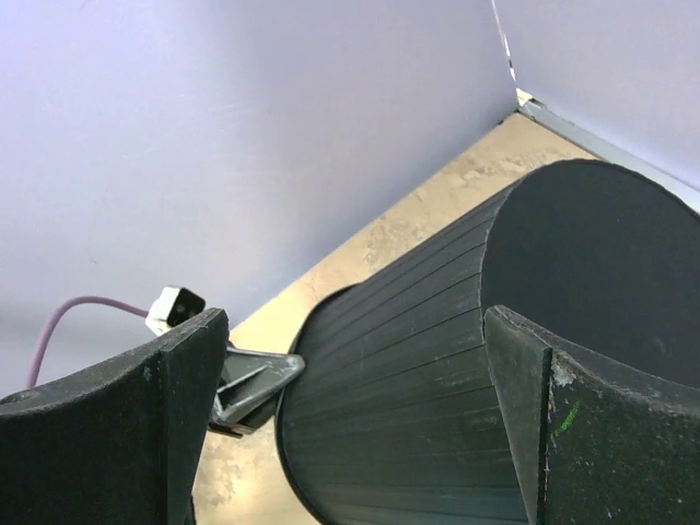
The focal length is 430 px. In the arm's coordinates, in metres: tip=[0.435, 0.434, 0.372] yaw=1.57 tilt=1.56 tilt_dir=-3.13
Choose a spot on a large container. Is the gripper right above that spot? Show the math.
Large container: pixel (392, 436)
Where the gripper would land: (431, 389)
Gap right in the picture ≈ -0.035 m
Gap up in the picture ≈ -0.009 m
Picture right, in the arm's axes = (cos(yaw), sin(yaw)) = (cos(1.57), sin(1.57)) = (0.001, 1.000)
Picture up, in the arm's axes = (-sin(yaw), cos(yaw)) = (-1.000, 0.001)
Move = gap right · picture right + gap up · picture up = -0.035 · (0.001, 1.000) + (-0.009) · (-1.000, 0.001) = (0.009, -0.035) m
New position = tip + move = (0.435, 0.434) + (0.009, -0.035) = (0.444, 0.399) m
Length of the move = √(0.009² + (-0.035)²) = 0.036 m
Lined up (within 0.02 m)? 0.036 ≥ 0.02, so no
